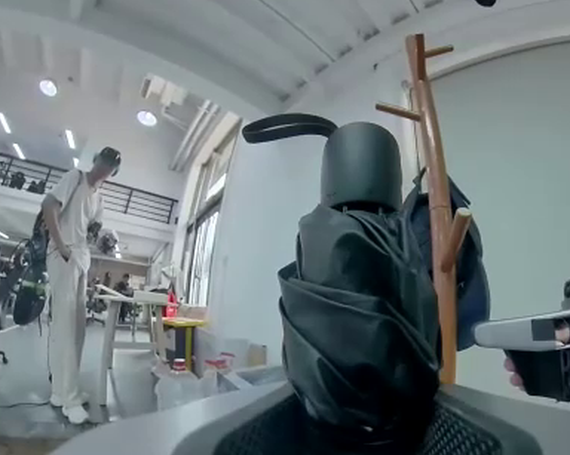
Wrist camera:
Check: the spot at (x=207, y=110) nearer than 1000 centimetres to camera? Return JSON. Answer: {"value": true}
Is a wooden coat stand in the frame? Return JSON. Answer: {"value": true}
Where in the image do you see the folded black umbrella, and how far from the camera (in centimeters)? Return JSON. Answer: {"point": [361, 343], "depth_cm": 7.0}
